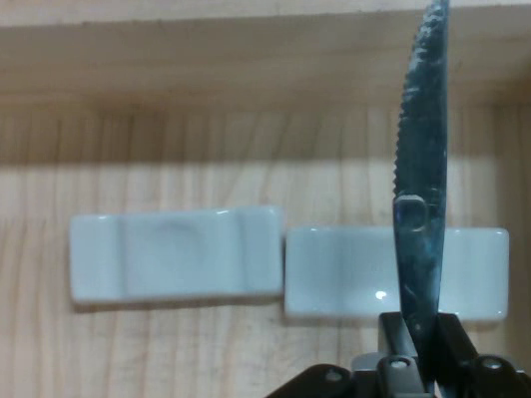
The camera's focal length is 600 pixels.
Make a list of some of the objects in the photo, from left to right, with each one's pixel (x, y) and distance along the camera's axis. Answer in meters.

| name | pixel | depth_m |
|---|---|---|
| white ceramic chopstick rest | [238, 251] | 0.301 |
| white ceramic chopstick rest | [331, 271] | 0.294 |
| metal screw | [332, 375] | 0.134 |
| metal screw | [491, 363] | 0.137 |

